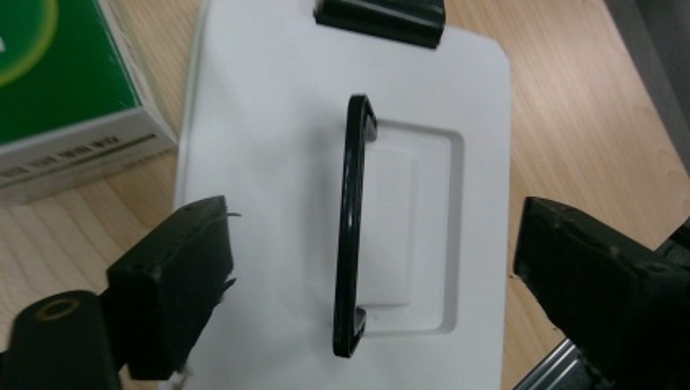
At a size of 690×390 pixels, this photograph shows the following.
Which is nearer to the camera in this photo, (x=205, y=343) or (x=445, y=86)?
(x=205, y=343)

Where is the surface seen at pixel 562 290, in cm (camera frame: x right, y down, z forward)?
(4.8, 2.1, 7.7)

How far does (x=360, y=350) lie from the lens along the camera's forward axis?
17.2cm

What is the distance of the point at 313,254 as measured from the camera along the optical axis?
168 mm

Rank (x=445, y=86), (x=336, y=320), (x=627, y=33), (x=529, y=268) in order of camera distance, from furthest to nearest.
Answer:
(x=627, y=33), (x=445, y=86), (x=336, y=320), (x=529, y=268)

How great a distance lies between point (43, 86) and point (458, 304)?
0.637ft

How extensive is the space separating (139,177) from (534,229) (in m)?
0.173

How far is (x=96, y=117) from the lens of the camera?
104 mm

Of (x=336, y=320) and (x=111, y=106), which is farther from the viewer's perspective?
(x=336, y=320)

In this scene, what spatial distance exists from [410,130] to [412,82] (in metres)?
0.026

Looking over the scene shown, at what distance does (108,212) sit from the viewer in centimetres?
16.9

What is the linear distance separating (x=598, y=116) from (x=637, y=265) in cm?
25.7

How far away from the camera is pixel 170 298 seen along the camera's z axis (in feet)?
0.211

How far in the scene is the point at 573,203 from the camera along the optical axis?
0.828 ft

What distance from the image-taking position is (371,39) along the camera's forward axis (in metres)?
0.183

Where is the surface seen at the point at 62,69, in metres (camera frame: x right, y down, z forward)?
(-0.082, -0.037, 0.102)

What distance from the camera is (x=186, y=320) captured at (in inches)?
2.78
